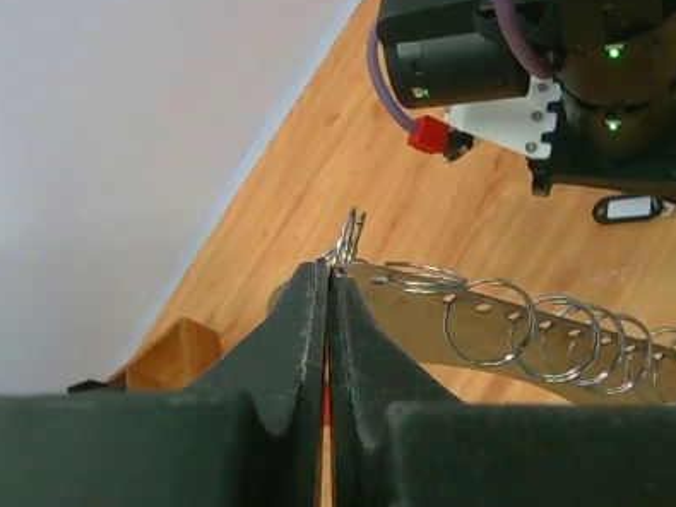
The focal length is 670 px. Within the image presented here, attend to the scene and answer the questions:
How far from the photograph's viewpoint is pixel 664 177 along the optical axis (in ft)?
1.090

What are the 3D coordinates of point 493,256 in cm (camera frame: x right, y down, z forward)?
(12.2, 0.1, 52.8)

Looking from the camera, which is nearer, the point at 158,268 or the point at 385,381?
the point at 385,381

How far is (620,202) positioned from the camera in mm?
471

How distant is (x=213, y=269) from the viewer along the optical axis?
30.45 inches

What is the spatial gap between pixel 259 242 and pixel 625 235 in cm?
39.5

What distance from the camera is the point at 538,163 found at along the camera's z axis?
1.186ft

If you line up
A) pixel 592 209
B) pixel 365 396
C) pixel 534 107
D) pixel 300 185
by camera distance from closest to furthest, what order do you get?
1. pixel 365 396
2. pixel 534 107
3. pixel 592 209
4. pixel 300 185

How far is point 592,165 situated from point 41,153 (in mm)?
559

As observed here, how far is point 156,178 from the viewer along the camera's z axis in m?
0.763

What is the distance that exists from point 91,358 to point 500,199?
517 mm

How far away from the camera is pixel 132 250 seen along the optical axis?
77.6cm

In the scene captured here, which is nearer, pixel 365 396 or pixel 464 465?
pixel 464 465

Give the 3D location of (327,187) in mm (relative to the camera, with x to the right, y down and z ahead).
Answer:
(-11, -70, 700)

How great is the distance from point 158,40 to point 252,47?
4.52 inches

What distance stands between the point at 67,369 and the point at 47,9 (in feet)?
1.312

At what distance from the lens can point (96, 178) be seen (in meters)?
0.725

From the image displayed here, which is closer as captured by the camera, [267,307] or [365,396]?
[365,396]

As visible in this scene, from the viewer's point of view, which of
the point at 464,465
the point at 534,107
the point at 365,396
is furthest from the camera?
the point at 534,107

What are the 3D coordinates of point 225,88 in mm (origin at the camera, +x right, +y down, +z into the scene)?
(-133, -194, 773)

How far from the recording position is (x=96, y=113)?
27.63 inches

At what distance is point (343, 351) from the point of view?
9.8 centimetres

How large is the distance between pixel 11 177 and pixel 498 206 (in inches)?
19.15
